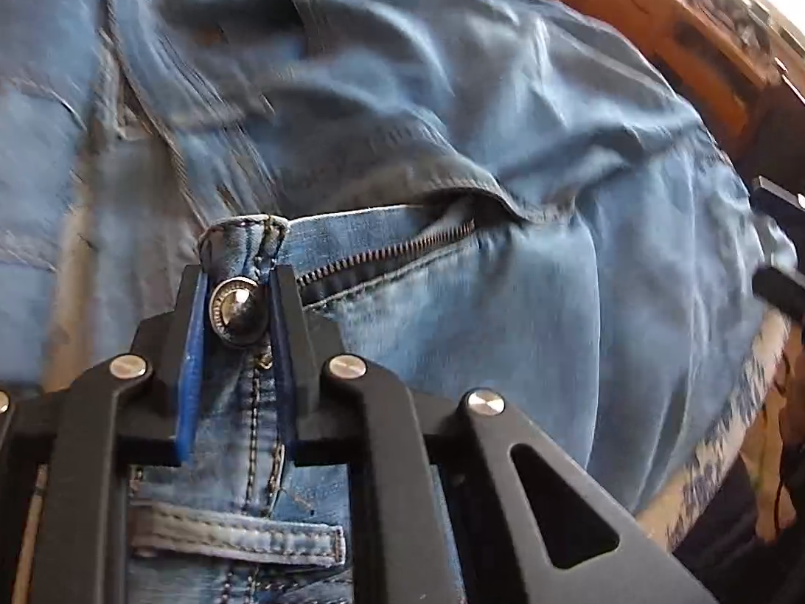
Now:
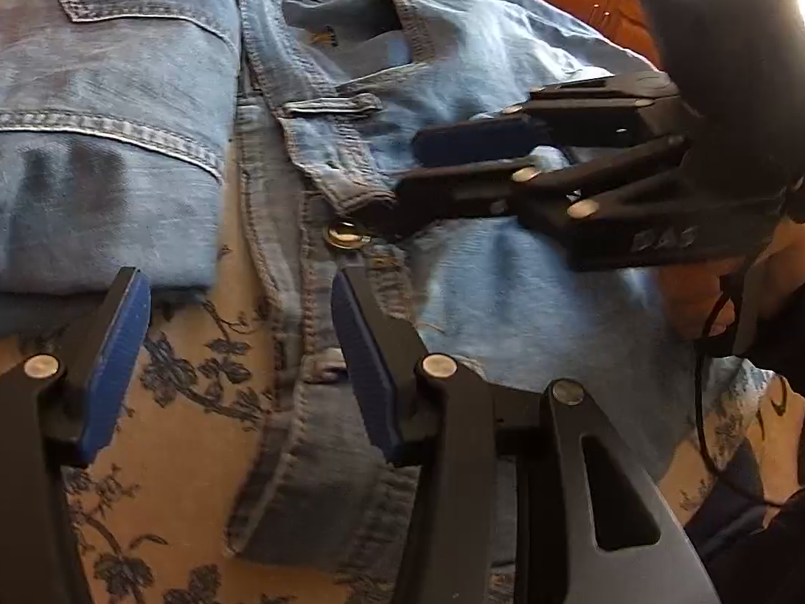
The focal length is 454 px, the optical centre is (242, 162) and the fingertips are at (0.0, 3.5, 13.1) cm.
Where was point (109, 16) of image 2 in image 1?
out of view
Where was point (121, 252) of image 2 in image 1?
out of view
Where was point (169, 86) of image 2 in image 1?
out of view
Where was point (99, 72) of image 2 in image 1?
out of view
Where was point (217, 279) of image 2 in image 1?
[47, 373]
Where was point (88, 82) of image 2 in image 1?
out of view
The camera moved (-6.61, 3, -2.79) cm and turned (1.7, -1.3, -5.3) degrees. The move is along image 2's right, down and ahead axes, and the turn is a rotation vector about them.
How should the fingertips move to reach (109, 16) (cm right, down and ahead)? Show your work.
In image 1: out of view, so can't triangulate
Estimated depth ≈ 20.0 cm
Right of the camera ≈ -6.3 cm
Down from the camera ≈ -6.9 cm
From the fingertips = (right, down, depth) − fingertips = (-6.3, -6.9, 20.0) − (0.0, 3.5, 13.1) = (-6.3, -10.4, 6.9) cm
Between the fingers? no
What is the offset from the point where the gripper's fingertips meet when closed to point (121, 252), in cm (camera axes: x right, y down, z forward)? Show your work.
In image 1: out of view, so can't triangulate
Estimated depth ≈ 13.8 cm
Right of the camera = (x − centre x) × depth / focal length = (121 − 242) × 13.8 / 454 = -3.7 cm
Down from the camera = (y − centre y) × depth / focal length = (252 − 162) × 13.8 / 454 = 2.7 cm
From the fingertips = (right, down, depth) − fingertips = (-3.7, 2.7, 13.8) − (0.0, 3.5, 13.1) = (-3.7, -0.8, 0.7) cm
Between the fingers? maybe
